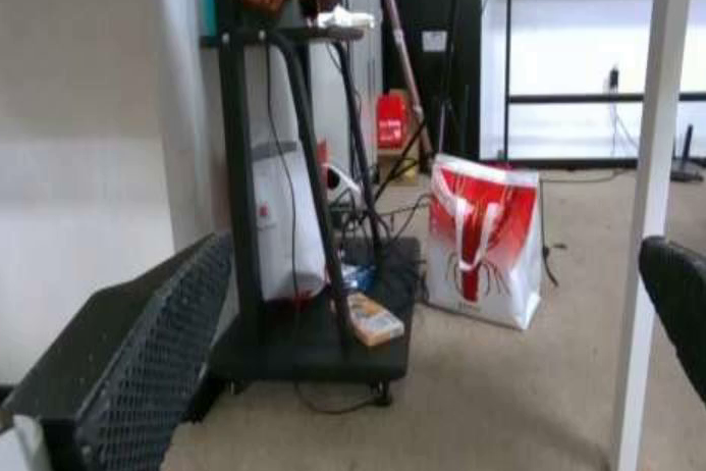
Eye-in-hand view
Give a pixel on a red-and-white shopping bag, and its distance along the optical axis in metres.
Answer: x=484, y=254, 1.27 meters
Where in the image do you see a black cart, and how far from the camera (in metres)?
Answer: x=310, y=336, 1.11 meters
